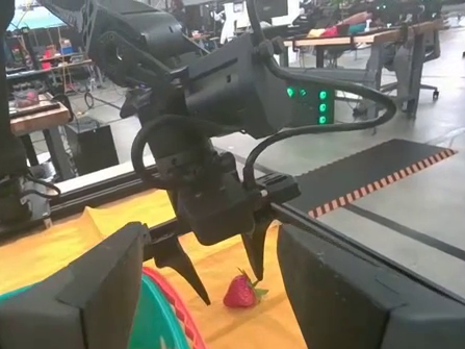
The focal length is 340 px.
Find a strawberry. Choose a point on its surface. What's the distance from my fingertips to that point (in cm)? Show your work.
Where the fingertips would meet: at (215, 242), depth: about 10.9 cm
Strawberry: at (243, 296), depth: about 35.1 cm
Ahead = object depth - fingertip depth = 35.1 - 10.9 = 24.2 cm
Right of the fingertips: about 5.3 cm
Down from the fingertips: about 9.7 cm
Distance = sqrt(ahead^2 + right^2 + down^2) = sqrt(24.2^2 + 5.3^2 + 9.7^2) = 26.6 cm
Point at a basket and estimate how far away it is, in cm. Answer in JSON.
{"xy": [163, 324], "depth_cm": 25.3}
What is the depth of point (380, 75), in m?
2.885
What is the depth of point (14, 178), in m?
0.562
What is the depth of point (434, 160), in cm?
227.1
